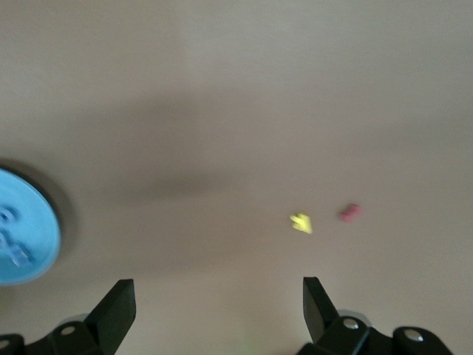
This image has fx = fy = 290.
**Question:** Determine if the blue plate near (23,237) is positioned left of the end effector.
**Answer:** Yes.

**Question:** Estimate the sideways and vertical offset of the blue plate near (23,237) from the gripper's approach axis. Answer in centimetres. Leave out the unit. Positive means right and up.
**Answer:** (-32.1, -6.4)

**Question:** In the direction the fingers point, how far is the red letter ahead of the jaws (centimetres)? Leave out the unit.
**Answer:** 29.9

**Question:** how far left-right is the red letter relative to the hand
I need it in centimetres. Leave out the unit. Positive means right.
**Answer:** 19.8

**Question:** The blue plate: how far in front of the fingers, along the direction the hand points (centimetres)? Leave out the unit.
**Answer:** 27.5

